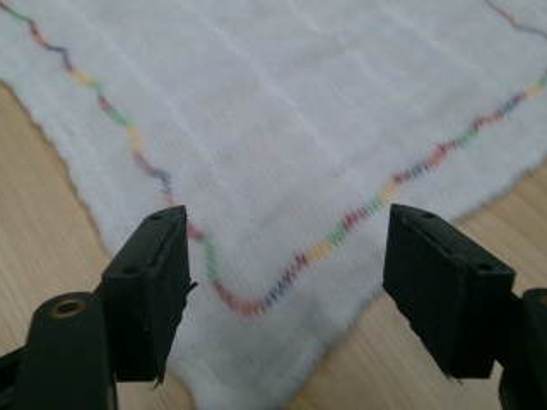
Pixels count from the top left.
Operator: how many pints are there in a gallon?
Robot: there are 8 pints in a gallon.
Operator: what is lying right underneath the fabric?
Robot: the fabric is lying on a light wooden-looking surface.
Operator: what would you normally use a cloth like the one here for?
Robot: it's normally used for wiping and cleaning surfaces.
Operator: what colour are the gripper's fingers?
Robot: the gripper's fingers are black.
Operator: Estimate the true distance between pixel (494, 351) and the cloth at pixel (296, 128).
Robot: Straight line: 12.2 cm.
